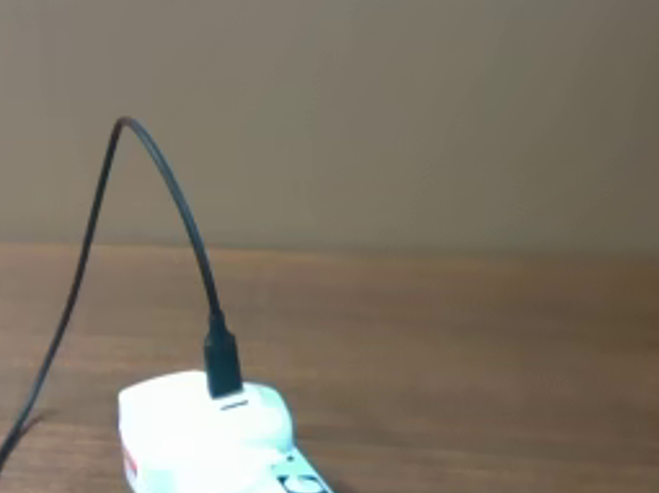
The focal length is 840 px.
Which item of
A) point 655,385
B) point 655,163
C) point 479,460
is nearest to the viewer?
point 479,460

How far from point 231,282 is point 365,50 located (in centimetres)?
18.6

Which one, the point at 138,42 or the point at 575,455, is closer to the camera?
the point at 575,455

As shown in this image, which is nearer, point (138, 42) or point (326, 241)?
point (138, 42)

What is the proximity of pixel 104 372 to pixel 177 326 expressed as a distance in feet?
0.22

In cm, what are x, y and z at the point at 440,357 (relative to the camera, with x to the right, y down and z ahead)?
(6.6, 6.7, 50.1)

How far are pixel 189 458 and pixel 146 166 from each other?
34.1cm

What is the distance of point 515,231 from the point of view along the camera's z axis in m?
0.64

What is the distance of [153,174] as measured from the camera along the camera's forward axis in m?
0.63

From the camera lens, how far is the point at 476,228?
0.64 m

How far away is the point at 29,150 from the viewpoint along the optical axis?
62.4cm

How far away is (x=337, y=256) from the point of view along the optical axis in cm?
63.0

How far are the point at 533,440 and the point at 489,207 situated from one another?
239 millimetres

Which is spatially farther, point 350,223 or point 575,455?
point 350,223

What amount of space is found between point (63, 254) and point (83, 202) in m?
0.04

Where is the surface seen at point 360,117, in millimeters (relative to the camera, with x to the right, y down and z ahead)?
(22, -92, 603)

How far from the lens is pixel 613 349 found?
0.51 m

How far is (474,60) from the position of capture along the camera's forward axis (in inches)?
22.91

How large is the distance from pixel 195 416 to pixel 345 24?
0.33 meters

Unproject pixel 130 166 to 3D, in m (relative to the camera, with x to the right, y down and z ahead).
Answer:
(-0.149, -0.059, 0.626)

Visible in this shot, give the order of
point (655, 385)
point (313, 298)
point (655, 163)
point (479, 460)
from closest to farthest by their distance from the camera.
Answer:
point (479, 460)
point (655, 385)
point (313, 298)
point (655, 163)

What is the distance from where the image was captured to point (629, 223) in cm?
62.9

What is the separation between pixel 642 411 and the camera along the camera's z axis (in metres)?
0.45
